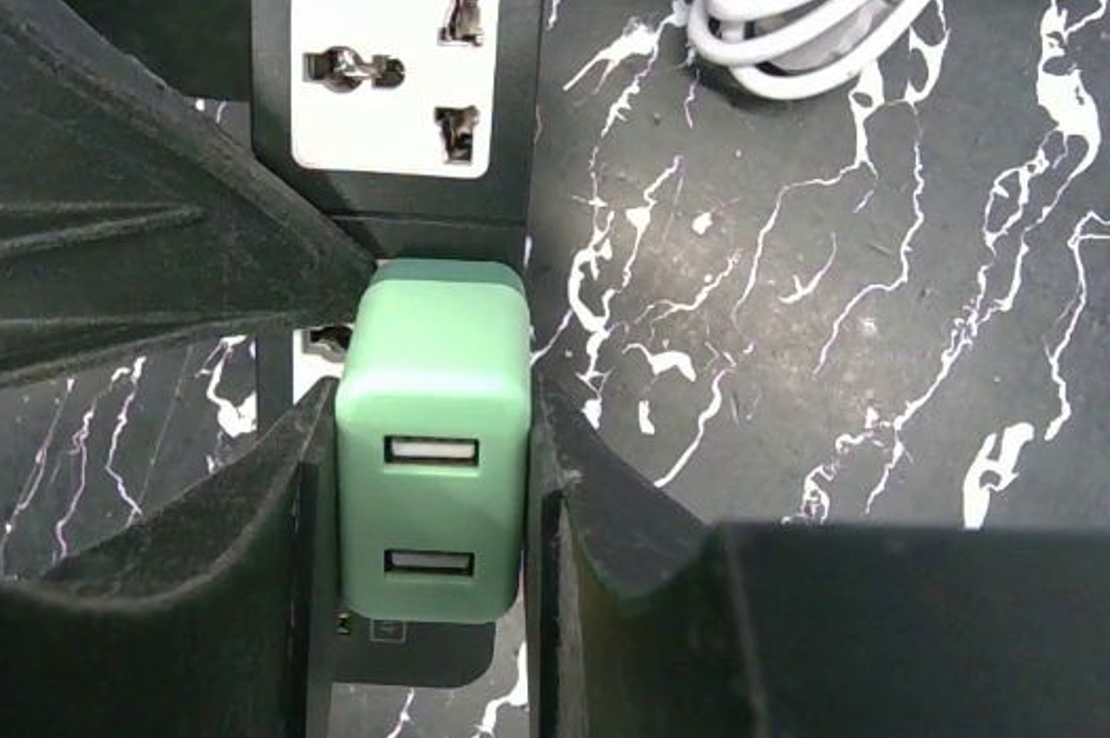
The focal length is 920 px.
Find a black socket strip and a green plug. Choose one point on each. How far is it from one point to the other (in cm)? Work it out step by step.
Black socket strip: pixel (395, 49), depth ≈ 14.9 cm
Green plug: pixel (431, 439), depth ≈ 12.1 cm
Difference in the image plane ≈ 5.9 cm
Depth difference = 14.9 − 12.1 = 2.8 cm
Total distance = √(difference in the image plane² + depth difference²) = √(5.9² + 2.8²) = 6.5 cm
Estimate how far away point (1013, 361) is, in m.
0.294
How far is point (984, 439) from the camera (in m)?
0.295
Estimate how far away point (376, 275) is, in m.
0.154
